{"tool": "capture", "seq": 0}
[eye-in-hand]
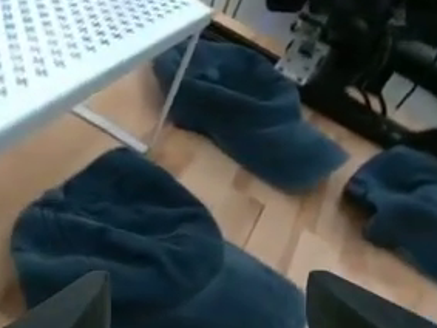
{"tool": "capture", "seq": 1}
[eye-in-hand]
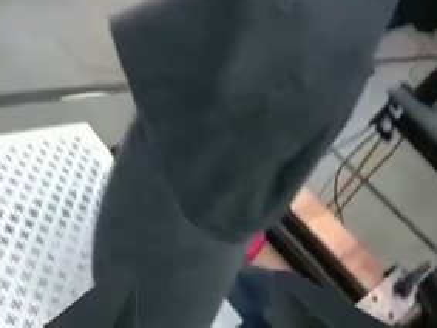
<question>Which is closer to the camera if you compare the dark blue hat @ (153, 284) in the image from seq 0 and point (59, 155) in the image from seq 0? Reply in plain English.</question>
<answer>The dark blue hat @ (153, 284) in the image from seq 0.</answer>
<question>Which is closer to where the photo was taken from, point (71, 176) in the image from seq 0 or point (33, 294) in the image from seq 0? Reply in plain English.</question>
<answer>Point (33, 294) in the image from seq 0 is nearer.</answer>
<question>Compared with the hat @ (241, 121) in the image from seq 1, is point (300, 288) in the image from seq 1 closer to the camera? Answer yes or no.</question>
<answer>yes</answer>
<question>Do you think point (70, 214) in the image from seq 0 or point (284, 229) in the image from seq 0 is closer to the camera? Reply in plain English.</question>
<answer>Point (70, 214) in the image from seq 0.</answer>
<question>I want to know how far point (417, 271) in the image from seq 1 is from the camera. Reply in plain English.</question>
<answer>The camera is 77.0 cm from point (417, 271) in the image from seq 1.</answer>
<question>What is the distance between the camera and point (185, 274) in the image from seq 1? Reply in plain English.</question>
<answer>Its depth is about 29.1 cm.</answer>
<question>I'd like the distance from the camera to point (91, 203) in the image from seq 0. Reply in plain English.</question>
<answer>Close to 32.4 cm.</answer>
